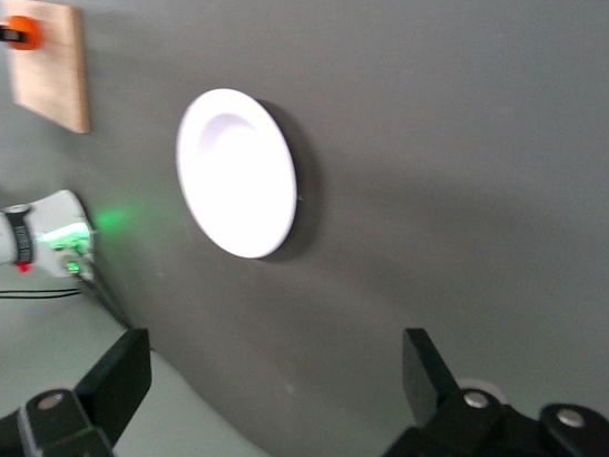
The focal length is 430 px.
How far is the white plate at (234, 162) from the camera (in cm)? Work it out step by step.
Real size ≈ 21.7 cm
Edge pixels: (211, 90), (261, 256)
Size in pixels = √((261 - 211)² + (256 - 90)²) = 173 px
Distance = focal length × real size / size in pixels = 430 × 21.7 / 173 = 53.9 cm
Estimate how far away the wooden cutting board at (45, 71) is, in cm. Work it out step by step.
Real size ≈ 23.9 cm
Edge pixels: (40, 2), (49, 118)
Size in pixels = √((49 - 40)² + (118 - 2)²) = 116 px
Distance = focal length × real size / size in pixels = 430 × 23.9 / 116 = 88.6 cm
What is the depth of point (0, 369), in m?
0.835
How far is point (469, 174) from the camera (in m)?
0.385
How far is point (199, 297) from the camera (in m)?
0.729
